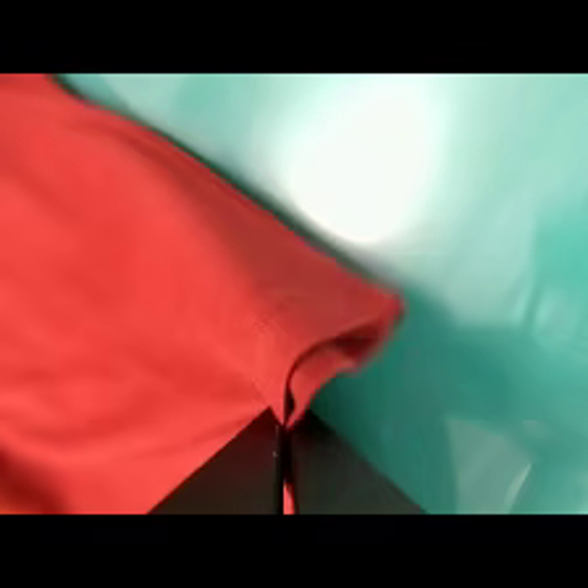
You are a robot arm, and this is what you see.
need distance the spot at (303,171) to the spot at (237,463)
I need it in meters. Number only.
0.112
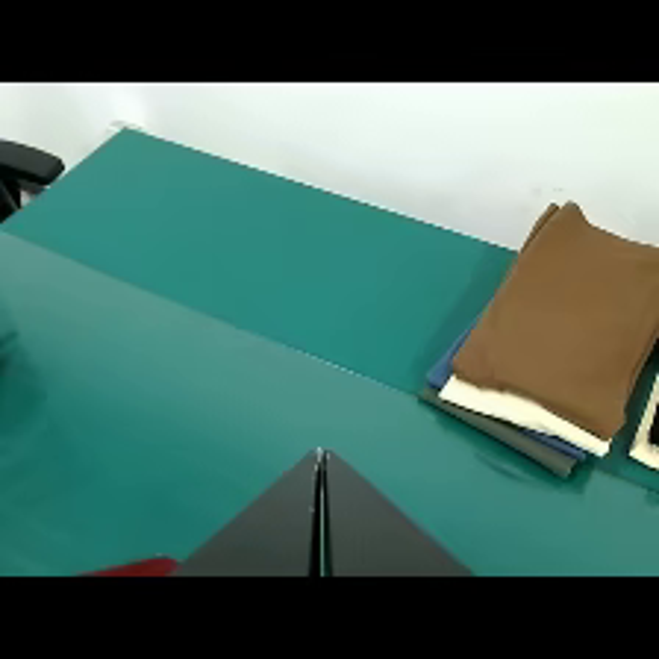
need distance the spot at (581,219) to the spot at (116,401)
I need it in meters. Number only.
0.712
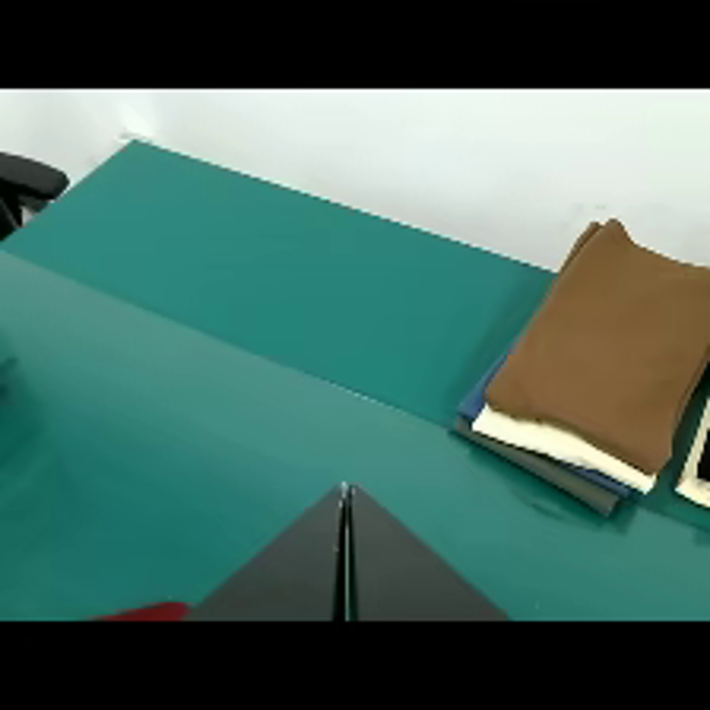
need distance the spot at (134,562) to the spot at (648,274)
I need it in meters. Number only.
0.742
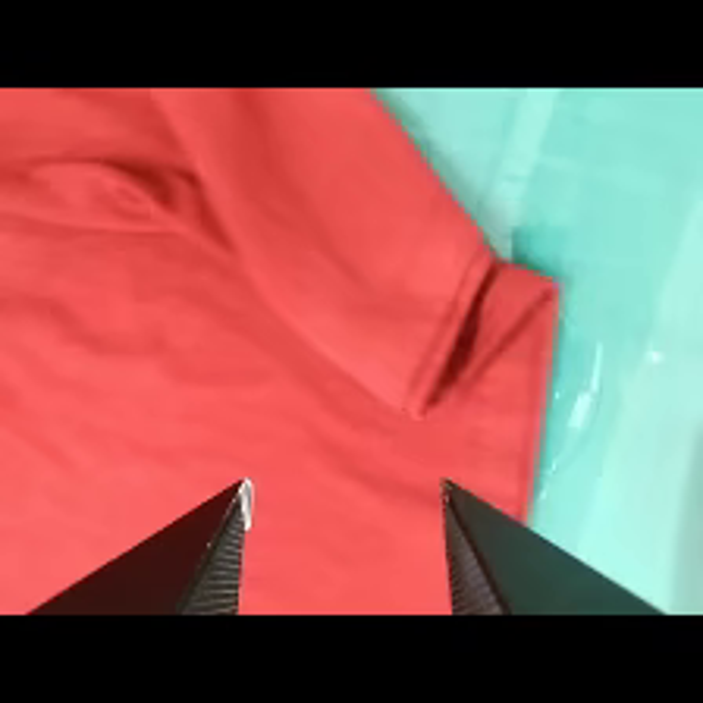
need distance the spot at (284,349) to the spot at (302,519)
I need it in meters. Number only.
0.092
